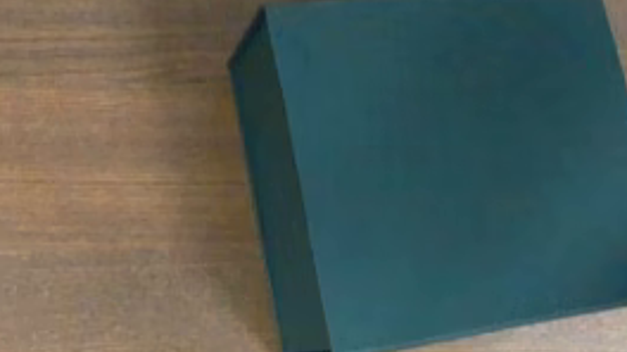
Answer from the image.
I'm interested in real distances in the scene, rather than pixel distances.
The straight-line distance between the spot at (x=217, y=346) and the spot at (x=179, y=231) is 2.7 inches.
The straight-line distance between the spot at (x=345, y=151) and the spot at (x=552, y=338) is 8.1 inches.
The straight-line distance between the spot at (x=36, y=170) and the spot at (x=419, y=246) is 8.3 inches.
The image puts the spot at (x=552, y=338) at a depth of 19.7 inches.
